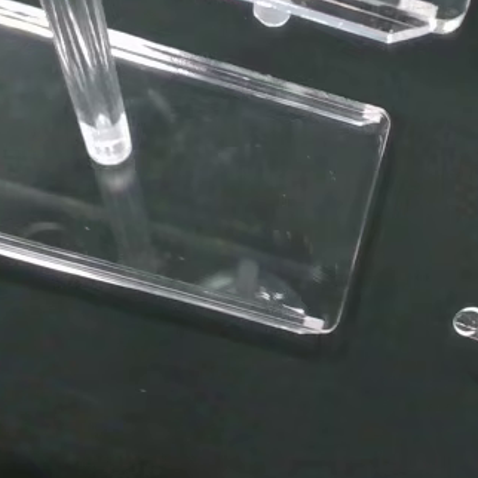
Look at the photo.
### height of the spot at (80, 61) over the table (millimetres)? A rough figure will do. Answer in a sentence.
It's 69 mm up.

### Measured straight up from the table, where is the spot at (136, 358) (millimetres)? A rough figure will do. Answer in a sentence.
It's 0 mm up.

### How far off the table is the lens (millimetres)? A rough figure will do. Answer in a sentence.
It's 322 mm up.

